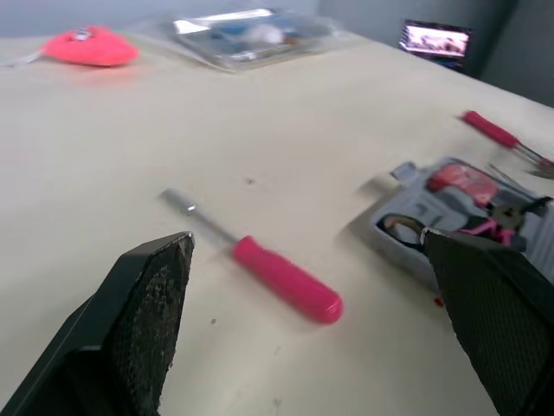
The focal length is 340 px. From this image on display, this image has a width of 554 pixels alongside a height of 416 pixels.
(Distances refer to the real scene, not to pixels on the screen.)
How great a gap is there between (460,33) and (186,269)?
3.466 feet

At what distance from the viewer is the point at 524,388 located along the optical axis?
0.06 metres

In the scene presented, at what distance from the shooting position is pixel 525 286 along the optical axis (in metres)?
0.06

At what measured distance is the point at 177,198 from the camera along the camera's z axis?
292 millimetres

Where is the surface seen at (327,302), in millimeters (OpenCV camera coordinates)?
(29, 59, 214)

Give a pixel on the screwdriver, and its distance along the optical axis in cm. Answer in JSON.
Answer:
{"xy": [285, 289], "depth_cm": 22.5}

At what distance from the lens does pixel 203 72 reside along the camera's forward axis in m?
0.52

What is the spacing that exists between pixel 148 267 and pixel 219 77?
0.49m

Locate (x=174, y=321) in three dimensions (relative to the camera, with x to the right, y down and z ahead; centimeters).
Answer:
(-2.6, 2.8, 8.5)

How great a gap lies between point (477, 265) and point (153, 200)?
25.9cm

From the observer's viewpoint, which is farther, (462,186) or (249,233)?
(462,186)

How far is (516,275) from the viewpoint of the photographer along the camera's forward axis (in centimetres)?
6.7

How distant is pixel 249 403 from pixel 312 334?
57 millimetres

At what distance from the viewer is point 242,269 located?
24.4cm

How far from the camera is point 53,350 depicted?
0.184 ft

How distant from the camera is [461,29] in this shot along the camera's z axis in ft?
2.94

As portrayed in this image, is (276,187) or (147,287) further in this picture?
(276,187)

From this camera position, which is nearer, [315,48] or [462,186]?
[462,186]
